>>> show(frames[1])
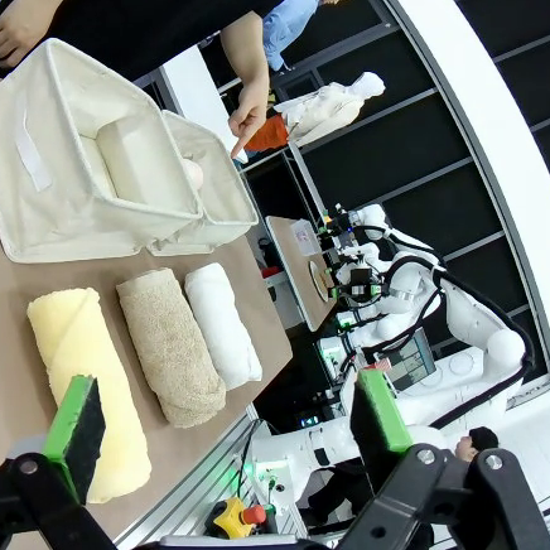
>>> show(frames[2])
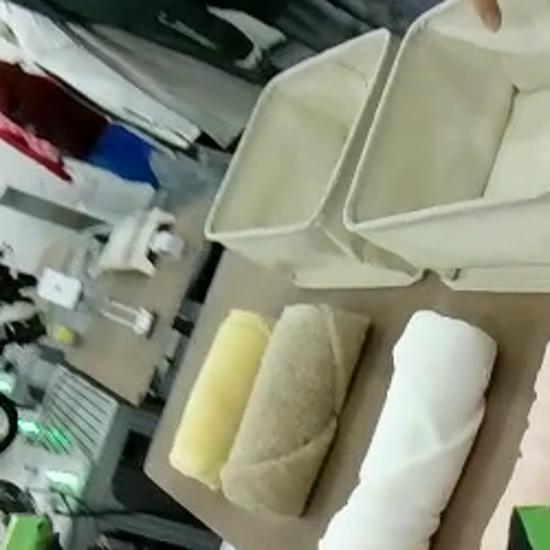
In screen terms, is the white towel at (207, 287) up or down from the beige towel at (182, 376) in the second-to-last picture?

up

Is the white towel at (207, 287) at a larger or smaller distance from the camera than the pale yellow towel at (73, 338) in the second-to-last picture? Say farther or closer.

farther

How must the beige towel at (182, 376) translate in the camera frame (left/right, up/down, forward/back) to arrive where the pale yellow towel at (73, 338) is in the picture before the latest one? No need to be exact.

92 mm to the left, then 72 mm up, then 142 mm back

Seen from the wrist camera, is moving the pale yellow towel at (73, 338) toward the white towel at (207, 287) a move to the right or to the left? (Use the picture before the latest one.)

right

